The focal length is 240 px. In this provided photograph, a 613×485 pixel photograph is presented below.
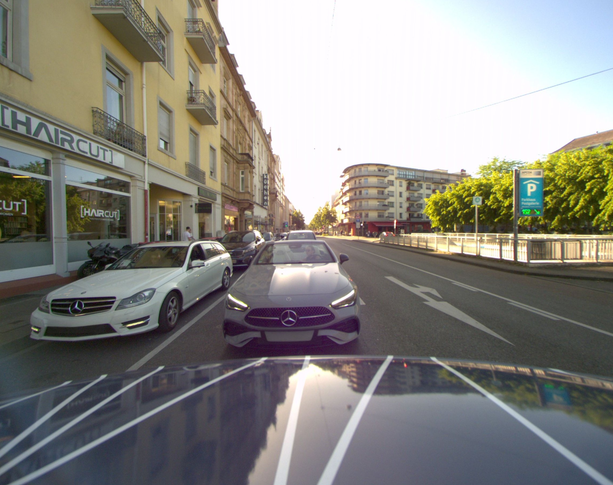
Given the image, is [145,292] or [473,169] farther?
[473,169]

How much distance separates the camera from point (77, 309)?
3.32 m

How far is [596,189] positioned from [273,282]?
2410cm

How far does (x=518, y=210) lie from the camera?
33.2 ft

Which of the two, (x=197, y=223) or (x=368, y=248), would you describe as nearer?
(x=197, y=223)

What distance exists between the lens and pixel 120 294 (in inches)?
146

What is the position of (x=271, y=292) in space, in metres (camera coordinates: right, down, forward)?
(-0.46, 0.65, 3.22)

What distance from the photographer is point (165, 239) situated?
1563 centimetres

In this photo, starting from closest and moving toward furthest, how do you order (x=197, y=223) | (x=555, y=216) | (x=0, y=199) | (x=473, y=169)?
(x=0, y=199) < (x=197, y=223) < (x=555, y=216) < (x=473, y=169)

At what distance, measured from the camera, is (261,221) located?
1336 inches

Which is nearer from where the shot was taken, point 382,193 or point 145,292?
point 145,292

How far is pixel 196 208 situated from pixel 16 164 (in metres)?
7.66

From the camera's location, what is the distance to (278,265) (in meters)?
5.47

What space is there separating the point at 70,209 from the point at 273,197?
28677 mm

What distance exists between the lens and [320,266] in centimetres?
533

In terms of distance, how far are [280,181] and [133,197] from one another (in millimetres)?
55515

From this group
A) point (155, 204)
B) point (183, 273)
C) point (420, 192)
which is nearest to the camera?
point (183, 273)

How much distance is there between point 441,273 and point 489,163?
4745 cm

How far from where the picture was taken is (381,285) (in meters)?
7.34

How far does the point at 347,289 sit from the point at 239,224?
21.6 meters

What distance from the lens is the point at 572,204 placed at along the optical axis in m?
17.6

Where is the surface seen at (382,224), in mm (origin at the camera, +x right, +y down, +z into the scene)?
(18573, -4322, 58995)

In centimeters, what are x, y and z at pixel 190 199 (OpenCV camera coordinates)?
(-680, -255, 1423)
